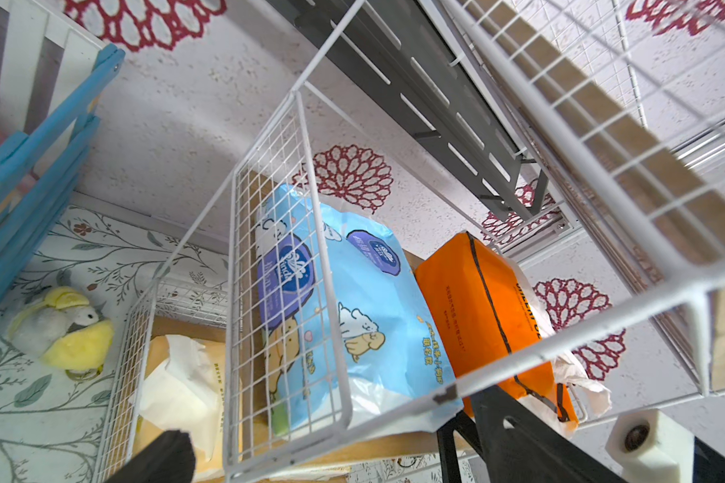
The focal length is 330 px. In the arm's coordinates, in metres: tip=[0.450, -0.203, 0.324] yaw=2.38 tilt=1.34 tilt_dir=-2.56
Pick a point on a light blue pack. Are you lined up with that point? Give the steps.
Light blue pack: pixel (395, 354)
Going straight down, the gripper lands at: (351, 446)
Gap right in the image ≈ 0.048 m
Gap up in the image ≈ 0.054 m
Image right, in the arm's axes = (cos(yaw), sin(yaw)) = (cos(2.38), sin(2.38)) = (-0.724, 0.690)
Image up, in the arm's axes = (-sin(yaw), cos(yaw)) = (-0.690, -0.724)
Move = gap right × image right + gap up × image up = 0.048 × (-0.724, 0.690) + 0.054 × (-0.690, -0.724) = (-0.072, -0.006) m
Target = tip + move = (0.450, -0.203) + (-0.072, -0.006) = (0.378, -0.209) m
Length of the move = √((-0.072)² + (-0.006)²) = 0.072 m
Lined up (within 0.02 m)? 0.072 ≥ 0.02, so no
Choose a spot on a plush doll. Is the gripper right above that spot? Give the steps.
Plush doll: pixel (52, 327)
Going straight down, the gripper lands at: (351, 446)
Gap right in the image ≈ -0.090 m
Gap up in the image ≈ 0.124 m
Image right, in the arm's axes = (cos(yaw), sin(yaw)) = (cos(2.38), sin(2.38)) = (-0.724, 0.690)
Image up, in the arm's axes = (-sin(yaw), cos(yaw)) = (-0.690, -0.724)
Move = gap right × image right + gap up × image up = -0.090 × (-0.724, 0.690) + 0.124 × (-0.690, -0.724) = (-0.020, -0.152) m
Target = tip + move = (0.450, -0.203) + (-0.020, -0.152) = (0.430, -0.355) m
Length of the move = √((-0.020)² + (-0.152)²) = 0.153 m
Lined up (within 0.02 m)? 0.153 ≥ 0.02, so no
